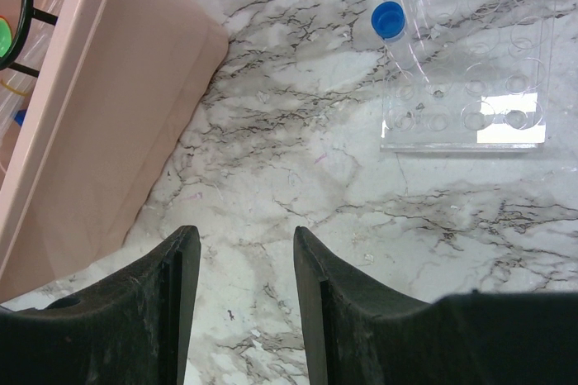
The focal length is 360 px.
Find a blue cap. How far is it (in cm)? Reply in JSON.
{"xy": [388, 13], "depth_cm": 14.8}
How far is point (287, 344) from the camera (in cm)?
28.3
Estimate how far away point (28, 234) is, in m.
0.220
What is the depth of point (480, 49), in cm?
20.3
